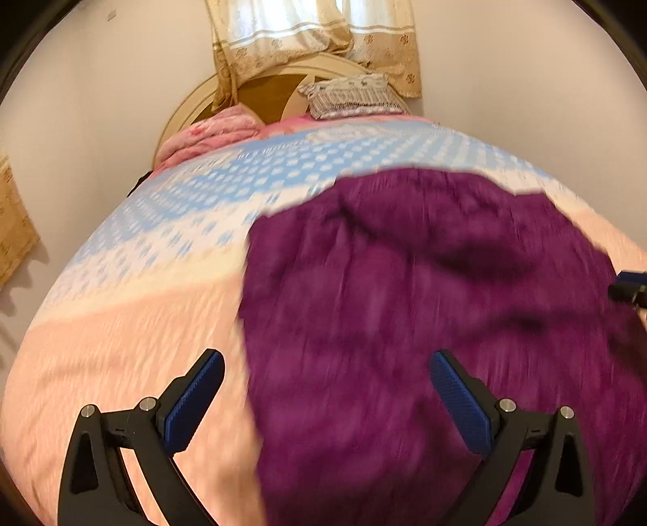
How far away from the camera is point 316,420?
14.8cm

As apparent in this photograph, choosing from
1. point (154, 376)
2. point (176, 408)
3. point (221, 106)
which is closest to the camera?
point (176, 408)

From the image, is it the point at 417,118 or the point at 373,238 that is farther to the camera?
the point at 417,118

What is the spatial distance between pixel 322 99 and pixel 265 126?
1.318ft

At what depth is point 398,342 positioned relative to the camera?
18.1 cm

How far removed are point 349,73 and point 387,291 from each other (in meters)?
1.695

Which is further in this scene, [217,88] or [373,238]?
[217,88]

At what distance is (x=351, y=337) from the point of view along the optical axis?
18.6 cm

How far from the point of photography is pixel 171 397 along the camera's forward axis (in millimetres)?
68

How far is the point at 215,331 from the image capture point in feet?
0.774

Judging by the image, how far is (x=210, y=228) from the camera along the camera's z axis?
15.82 inches

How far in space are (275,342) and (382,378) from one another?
0.087 metres

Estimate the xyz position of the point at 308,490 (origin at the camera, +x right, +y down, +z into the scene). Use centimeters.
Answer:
(-0.9, 13.4, 11.5)

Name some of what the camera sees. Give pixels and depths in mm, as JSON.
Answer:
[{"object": "pink folded quilt", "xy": [210, 134], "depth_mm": 1034}, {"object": "striped pillow", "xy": [352, 95], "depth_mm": 1192}, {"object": "bed", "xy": [134, 324], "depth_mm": 257}]

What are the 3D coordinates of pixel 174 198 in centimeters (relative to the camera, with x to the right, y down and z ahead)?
(-42.2, -22.5, 59.3)

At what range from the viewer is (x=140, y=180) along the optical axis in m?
1.391

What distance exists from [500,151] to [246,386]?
0.959 meters

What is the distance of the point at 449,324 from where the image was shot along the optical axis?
185 millimetres
